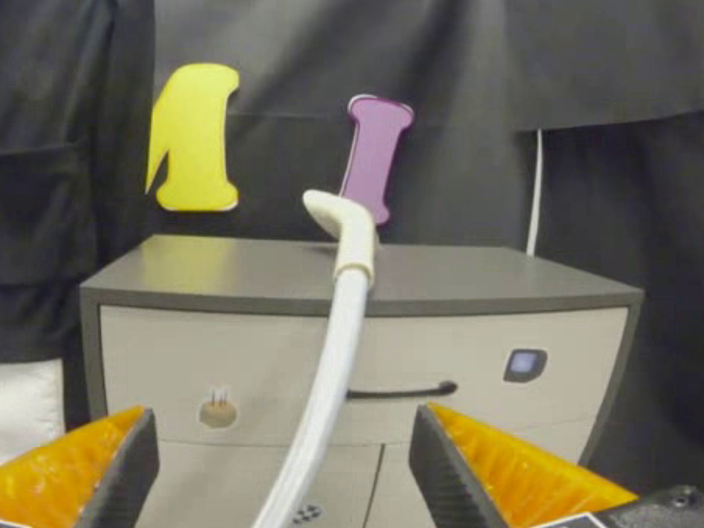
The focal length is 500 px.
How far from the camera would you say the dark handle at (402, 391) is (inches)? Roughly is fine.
approx. 16 in
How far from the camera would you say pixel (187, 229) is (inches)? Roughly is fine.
approx. 36 in
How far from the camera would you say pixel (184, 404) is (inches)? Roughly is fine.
approx. 15 in
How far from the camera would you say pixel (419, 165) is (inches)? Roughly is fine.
approx. 42 in
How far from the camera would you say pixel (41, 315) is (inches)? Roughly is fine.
approx. 17 in
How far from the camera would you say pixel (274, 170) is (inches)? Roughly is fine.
approx. 38 in
